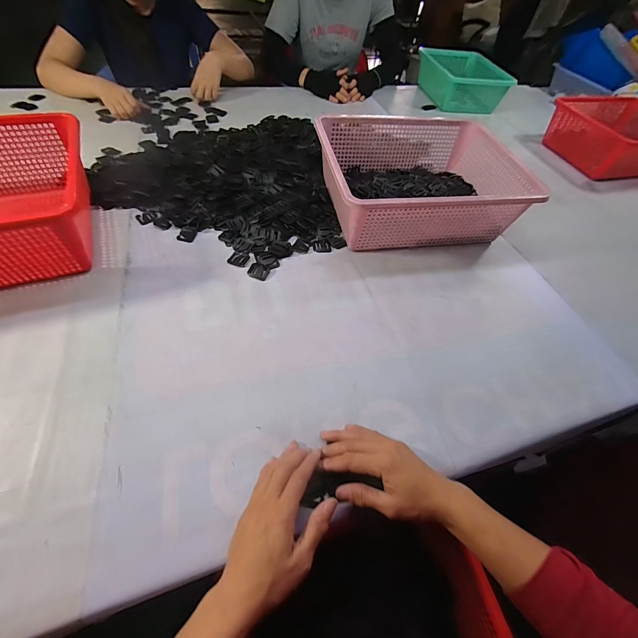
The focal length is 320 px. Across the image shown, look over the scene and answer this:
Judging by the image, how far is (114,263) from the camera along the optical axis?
0.535 metres

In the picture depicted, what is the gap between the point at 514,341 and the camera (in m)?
0.510

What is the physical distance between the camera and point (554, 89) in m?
1.275

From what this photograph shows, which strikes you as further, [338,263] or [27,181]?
[27,181]

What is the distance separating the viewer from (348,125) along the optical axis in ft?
2.226

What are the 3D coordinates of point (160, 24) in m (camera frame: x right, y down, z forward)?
(-0.488, -0.906, 0.979)

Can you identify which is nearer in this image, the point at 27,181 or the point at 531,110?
the point at 27,181

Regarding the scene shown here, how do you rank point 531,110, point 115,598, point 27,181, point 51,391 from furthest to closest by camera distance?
point 531,110, point 27,181, point 51,391, point 115,598

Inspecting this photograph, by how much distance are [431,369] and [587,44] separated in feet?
4.995

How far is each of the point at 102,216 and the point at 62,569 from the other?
1.816 feet

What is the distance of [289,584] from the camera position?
0.883 ft

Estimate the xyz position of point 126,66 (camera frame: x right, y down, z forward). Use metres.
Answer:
(-0.607, -0.796, 1.005)

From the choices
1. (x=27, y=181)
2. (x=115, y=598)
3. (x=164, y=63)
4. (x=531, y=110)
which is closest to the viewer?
(x=115, y=598)

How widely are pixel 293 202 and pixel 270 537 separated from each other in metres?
0.561

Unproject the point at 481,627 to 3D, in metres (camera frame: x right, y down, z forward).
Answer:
(0.192, 0.364, 0.376)

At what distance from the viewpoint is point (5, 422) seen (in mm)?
371

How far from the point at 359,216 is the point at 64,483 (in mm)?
510

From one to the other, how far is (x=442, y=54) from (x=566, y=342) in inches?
47.92

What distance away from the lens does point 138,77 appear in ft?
3.360

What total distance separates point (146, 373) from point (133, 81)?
1.112 m

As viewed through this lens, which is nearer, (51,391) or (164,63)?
(51,391)

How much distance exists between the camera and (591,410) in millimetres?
452

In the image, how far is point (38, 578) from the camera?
0.953ft
